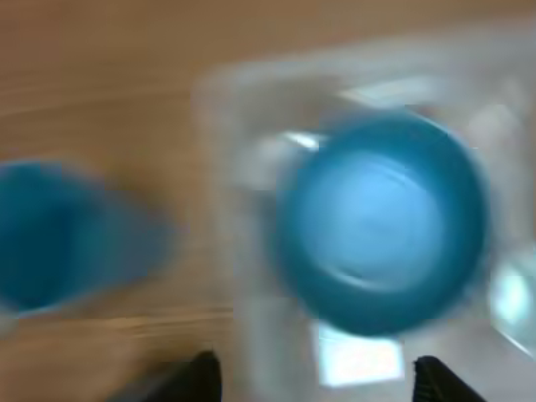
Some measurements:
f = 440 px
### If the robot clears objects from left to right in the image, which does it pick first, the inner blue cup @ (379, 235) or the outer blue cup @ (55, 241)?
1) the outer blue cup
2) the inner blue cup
1

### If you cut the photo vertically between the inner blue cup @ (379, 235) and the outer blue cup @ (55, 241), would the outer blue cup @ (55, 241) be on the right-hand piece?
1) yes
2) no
2

